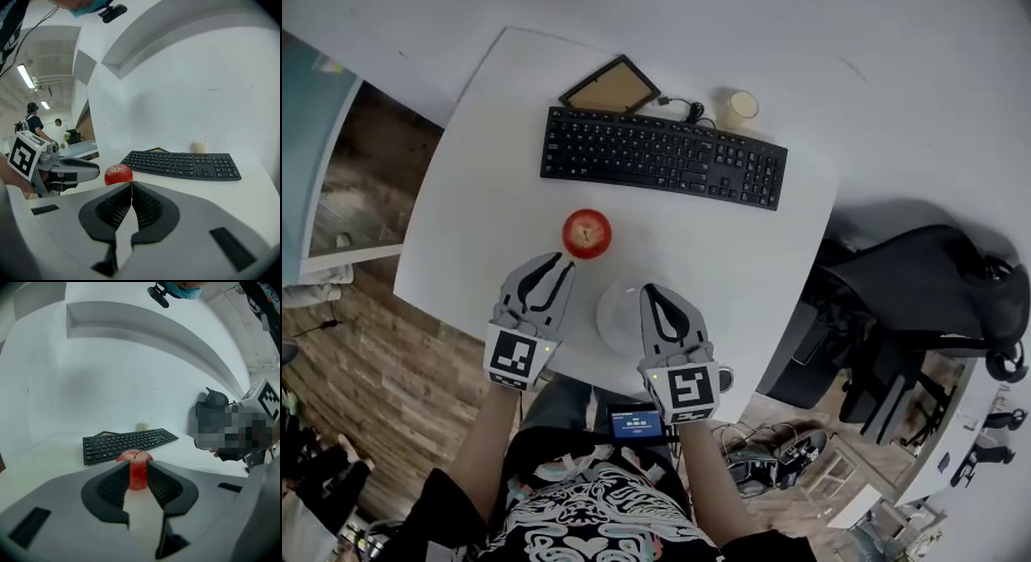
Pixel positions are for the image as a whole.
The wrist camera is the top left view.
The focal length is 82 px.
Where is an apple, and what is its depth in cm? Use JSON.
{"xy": [117, 174], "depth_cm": 20.0}
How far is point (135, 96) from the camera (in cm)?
54.7
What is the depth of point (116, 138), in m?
0.649
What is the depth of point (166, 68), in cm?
32.9
